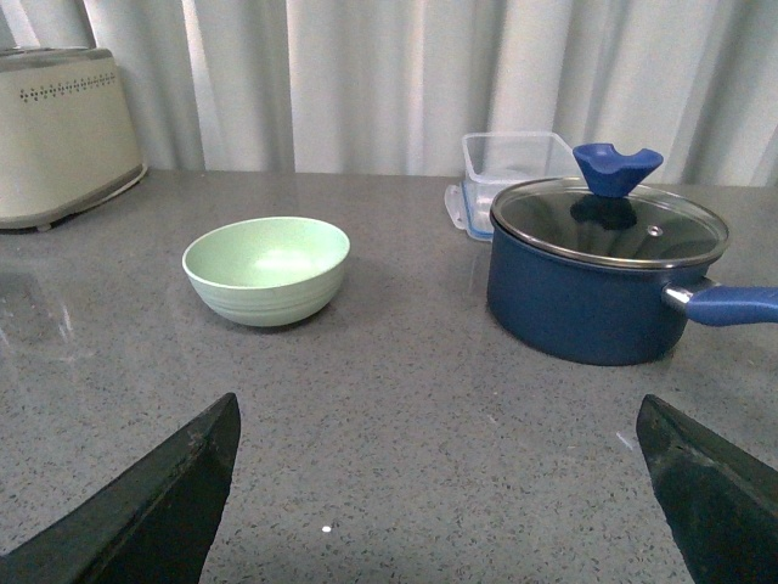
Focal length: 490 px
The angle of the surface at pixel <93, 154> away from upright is 0°.
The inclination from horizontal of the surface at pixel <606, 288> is 85°.
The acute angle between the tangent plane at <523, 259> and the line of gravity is 7°.
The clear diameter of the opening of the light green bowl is 5 inches.
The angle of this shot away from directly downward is 60°.
